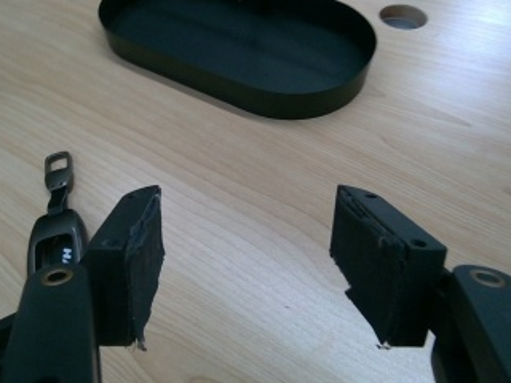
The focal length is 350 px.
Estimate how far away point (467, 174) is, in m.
0.261
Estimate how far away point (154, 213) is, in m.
0.089
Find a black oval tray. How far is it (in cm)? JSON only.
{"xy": [273, 56], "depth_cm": 35.0}
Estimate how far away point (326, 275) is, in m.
0.226
